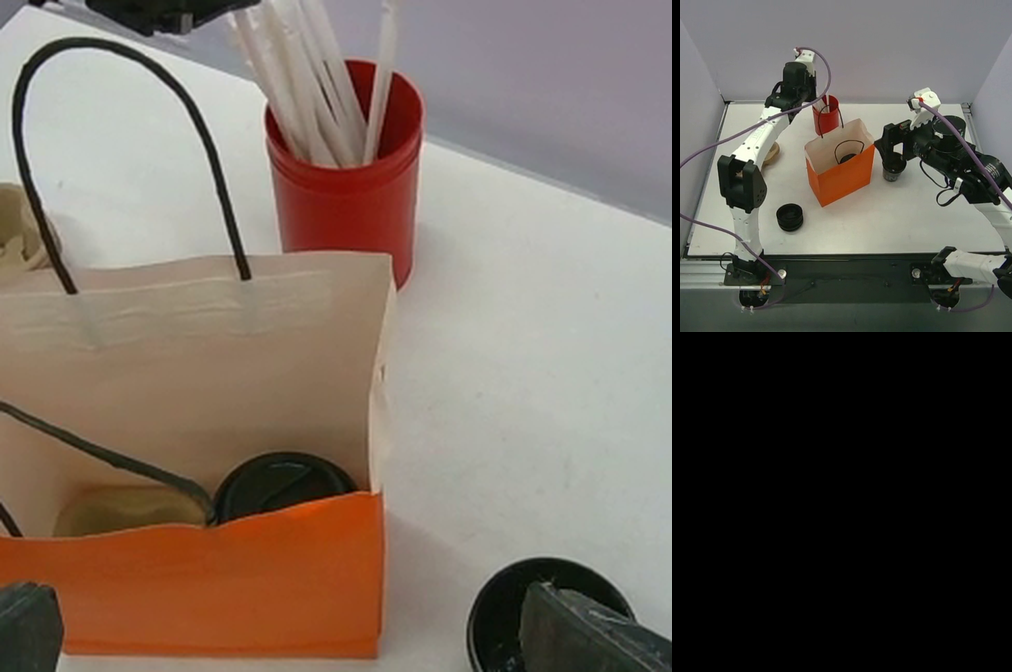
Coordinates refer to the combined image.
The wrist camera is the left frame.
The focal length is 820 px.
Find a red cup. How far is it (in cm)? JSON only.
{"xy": [347, 174], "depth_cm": 52.5}
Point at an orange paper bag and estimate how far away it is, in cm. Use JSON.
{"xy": [129, 580], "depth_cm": 34.9}
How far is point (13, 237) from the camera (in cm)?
68.7
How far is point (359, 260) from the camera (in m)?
0.342
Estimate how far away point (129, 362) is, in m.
0.402
